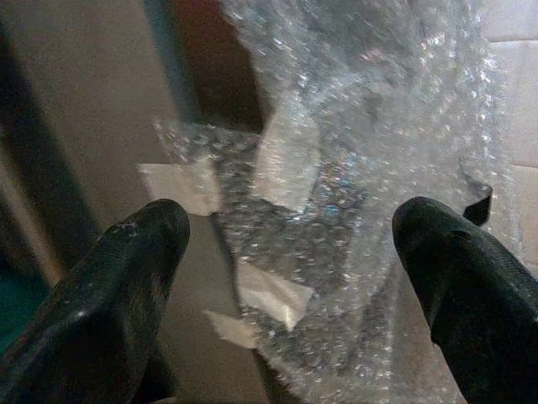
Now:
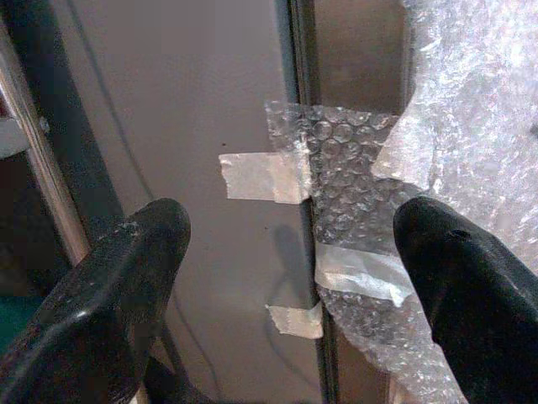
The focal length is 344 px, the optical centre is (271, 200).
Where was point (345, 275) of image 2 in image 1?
[253, 291]
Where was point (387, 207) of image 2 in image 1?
[268, 227]
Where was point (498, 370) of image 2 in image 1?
on the gripper
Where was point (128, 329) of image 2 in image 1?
on the gripper
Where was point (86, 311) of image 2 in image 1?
on the gripper
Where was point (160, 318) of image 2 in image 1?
on the gripper
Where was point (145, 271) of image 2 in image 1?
on the gripper
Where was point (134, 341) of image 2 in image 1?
on the gripper
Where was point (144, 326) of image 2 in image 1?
on the gripper
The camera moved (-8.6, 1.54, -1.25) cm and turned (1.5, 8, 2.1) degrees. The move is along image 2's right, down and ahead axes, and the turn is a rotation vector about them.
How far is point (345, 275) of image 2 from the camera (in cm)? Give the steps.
Same point in image 1: (253, 291)
Lens distortion: small
Corrected for the turn = (253, 291) rotated by (-1.5, -8, -2.1) degrees = (207, 304)
Shift in x = 207 - 345 = -138 px
Pixels from centre = 207 - 271 = -64 px
Depth = (focal length × move right - pixels from centre × move ahead) / shift = (344 × (-8.6) - (-64) × (-1.25)) / (-138) = (-2958.4 - 80) / (-138) = -3038.4 / (-138) = 22.0 cm
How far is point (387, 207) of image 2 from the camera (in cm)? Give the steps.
Same point in image 1: (268, 227)
Lens distortion: small
Corrected for the turn = (268, 227) rotated by (-1.5, -8, -2.1) degrees = (221, 237)
Shift in x = 221 - 387 = -166 px
Pixels from centre = 221 - 271 = -50 px
Depth = (focal length × move right - pixels from centre × move ahead) / shift = (344 × (-8.6) - (-50) × (-1.25)) / (-166) = (-2958.4 - 62.5) / (-166) = -3020.9 / (-166) = 18.2 cm
